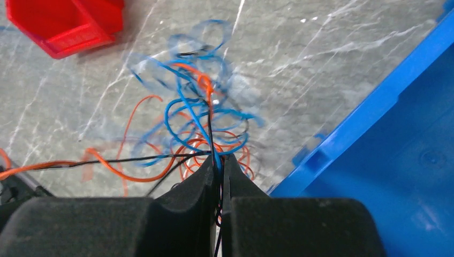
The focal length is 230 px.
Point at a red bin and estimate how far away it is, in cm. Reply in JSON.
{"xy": [89, 20], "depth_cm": 26.6}
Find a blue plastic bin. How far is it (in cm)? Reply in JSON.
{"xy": [380, 163], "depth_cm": 20.1}
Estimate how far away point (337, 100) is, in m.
0.215
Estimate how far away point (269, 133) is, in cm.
24.2
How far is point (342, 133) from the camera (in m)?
0.114
